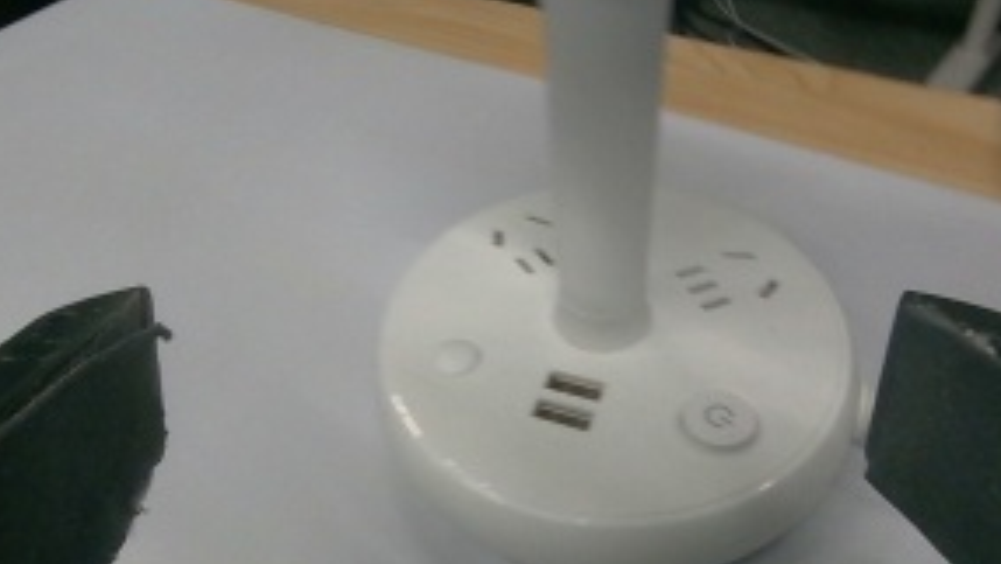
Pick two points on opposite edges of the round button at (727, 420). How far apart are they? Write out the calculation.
True size ≈ 1.6 cm
Endpoints: (680, 420), (757, 420)
Size in the image = 757 − 680 = 77 px
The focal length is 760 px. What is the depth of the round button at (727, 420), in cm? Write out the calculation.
Distance from the camera = focal length × true size ÷ size in the image = 760 × 1.6 ÷ 77 = 15.8 cm
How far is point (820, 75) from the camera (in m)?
0.350
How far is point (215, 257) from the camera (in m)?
0.279
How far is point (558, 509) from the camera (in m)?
0.156
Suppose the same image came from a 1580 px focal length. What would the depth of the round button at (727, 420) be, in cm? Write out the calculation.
Distance from the camera = focal length × true size ÷ size in the image = 1580 × 1.6 ÷ 77 = 32.8 cm
